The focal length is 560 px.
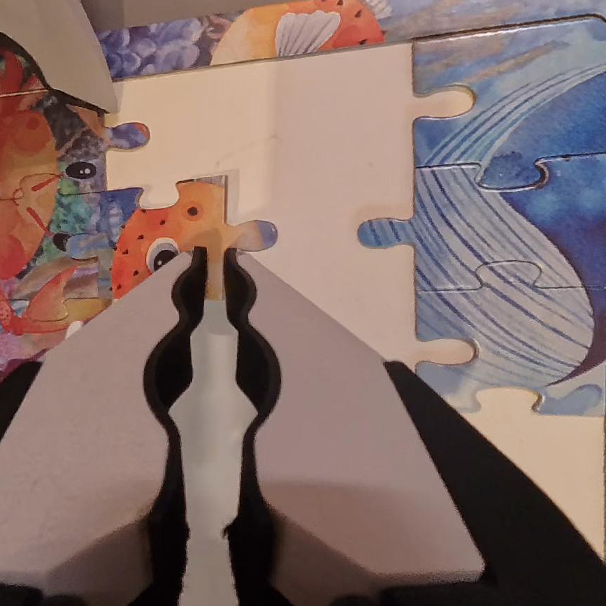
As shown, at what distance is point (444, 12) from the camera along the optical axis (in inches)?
6.36

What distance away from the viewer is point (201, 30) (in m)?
0.168

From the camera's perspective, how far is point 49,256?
0.584 ft

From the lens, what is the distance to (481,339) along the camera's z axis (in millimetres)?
166

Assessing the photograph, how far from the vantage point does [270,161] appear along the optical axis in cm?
16.9

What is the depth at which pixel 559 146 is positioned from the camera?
0.161 meters

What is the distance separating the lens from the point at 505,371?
166mm

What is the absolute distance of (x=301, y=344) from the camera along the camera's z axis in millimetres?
100
